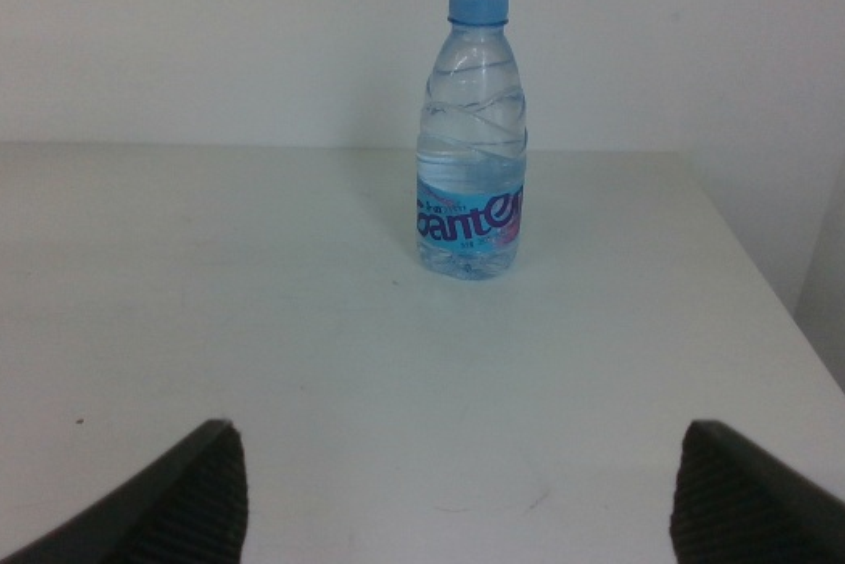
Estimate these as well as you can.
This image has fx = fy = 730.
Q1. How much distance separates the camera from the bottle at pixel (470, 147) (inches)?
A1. Close to 16.2 in.

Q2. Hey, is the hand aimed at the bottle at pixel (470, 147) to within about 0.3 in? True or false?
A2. False.

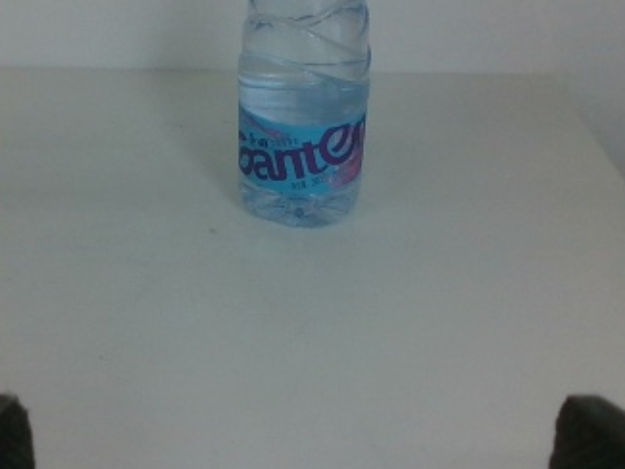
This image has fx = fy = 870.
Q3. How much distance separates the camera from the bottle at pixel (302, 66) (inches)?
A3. Close to 16.2 in.

